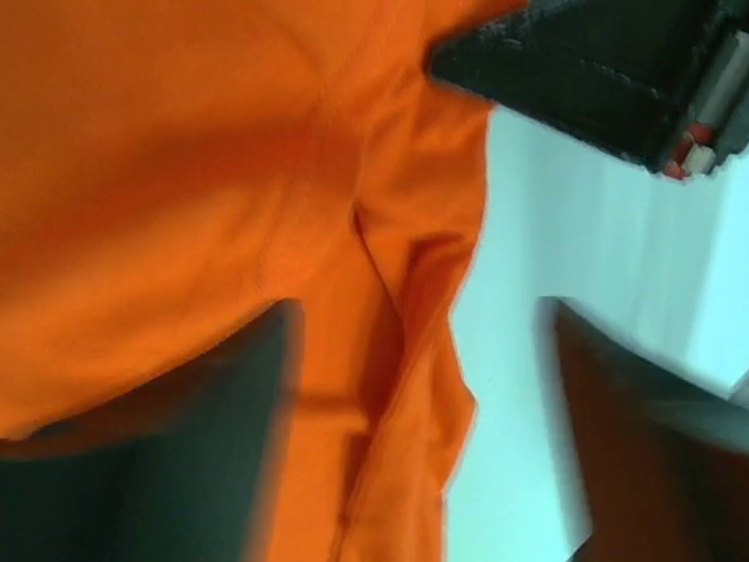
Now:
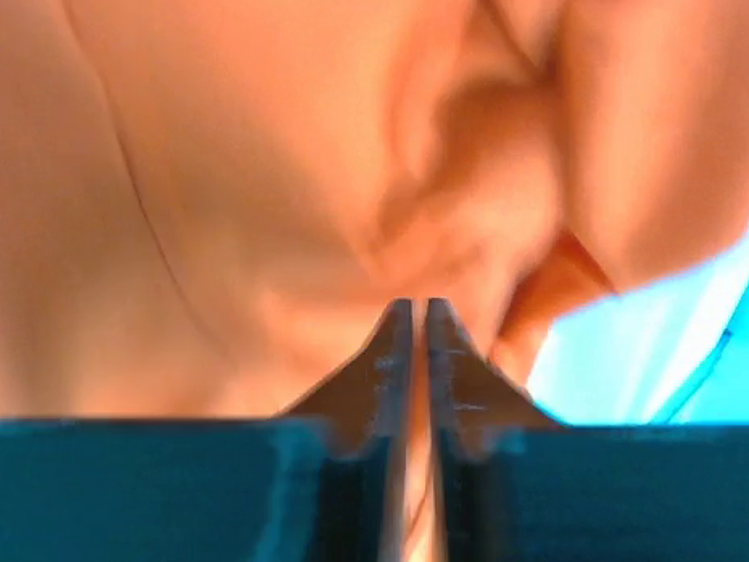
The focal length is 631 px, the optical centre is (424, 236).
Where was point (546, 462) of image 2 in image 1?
on the gripper
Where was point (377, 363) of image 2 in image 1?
on the gripper
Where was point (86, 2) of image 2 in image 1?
out of view
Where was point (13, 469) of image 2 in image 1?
on the gripper
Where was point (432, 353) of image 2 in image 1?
on the gripper
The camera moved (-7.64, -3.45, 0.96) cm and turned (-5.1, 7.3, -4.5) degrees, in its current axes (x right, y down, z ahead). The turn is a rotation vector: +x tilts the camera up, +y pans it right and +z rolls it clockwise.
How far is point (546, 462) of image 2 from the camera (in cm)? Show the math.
Match in image 1: it moves with the camera, so can't triangulate
Depth ~ 3.3 cm
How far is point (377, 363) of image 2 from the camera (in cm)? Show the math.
Match in image 1: it moves with the camera, so can't triangulate
Depth ~ 10.1 cm
